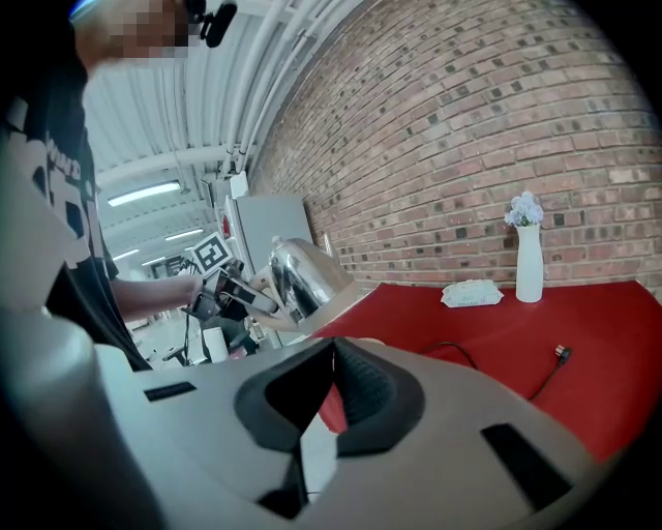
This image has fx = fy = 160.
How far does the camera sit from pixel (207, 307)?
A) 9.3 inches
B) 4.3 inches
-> A)
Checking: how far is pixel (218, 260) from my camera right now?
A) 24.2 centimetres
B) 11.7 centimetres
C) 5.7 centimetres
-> A)
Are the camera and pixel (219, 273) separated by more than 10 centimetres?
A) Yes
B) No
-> A)
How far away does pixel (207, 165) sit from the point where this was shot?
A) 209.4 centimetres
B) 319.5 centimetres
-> A)
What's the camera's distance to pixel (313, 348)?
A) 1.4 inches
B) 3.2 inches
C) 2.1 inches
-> B)
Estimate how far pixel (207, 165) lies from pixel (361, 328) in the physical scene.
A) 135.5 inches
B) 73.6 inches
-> A)
